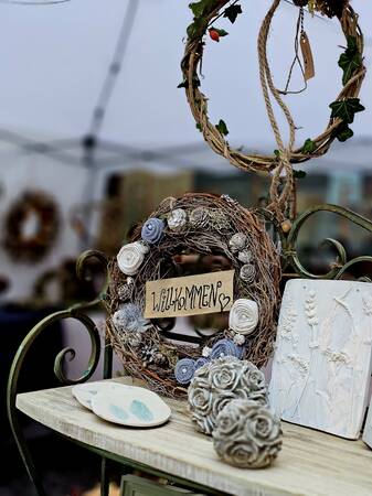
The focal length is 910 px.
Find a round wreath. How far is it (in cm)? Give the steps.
Pixel: (162, 258)
Endpoints: (145, 379), (240, 205)
Size in the image = sqrt((240 - 145)^2 + (379 - 205)^2) = 198 px
Physical size ≈ 29.7 cm
Distance = focal length * physical size / size in the image = 910 * 29.7 / 198 = 136.5 cm
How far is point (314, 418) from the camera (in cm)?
122.7
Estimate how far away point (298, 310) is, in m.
1.27
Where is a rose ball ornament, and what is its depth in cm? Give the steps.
Pixel: (223, 389)
Endpoints: (190, 410), (257, 368)
Size in the image = sqrt((257 - 190)^2 + (410 - 368)^2) = 79 px
Physical size ≈ 10.3 cm
Distance = focal length * physical size / size in the image = 910 * 10.3 / 79 = 118.6 cm
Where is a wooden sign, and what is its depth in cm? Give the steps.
Pixel: (190, 294)
Endpoints: (146, 302), (233, 288)
Size in the image = sqrt((233 - 146)^2 + (302 - 288)^2) = 88 px
Physical size ≈ 13.3 cm
Distance = focal length * physical size / size in the image = 910 * 13.3 / 88 = 137.5 cm
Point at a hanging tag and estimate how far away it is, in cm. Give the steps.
Pixel: (307, 56)
Endpoints: (304, 31), (310, 78)
Size in the image = sqrt((310 - 304)^2 + (78 - 31)^2) = 47 px
Physical size ≈ 7.3 cm
Distance = focal length * physical size / size in the image = 910 * 7.3 / 47 = 141.3 cm
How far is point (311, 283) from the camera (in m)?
1.27
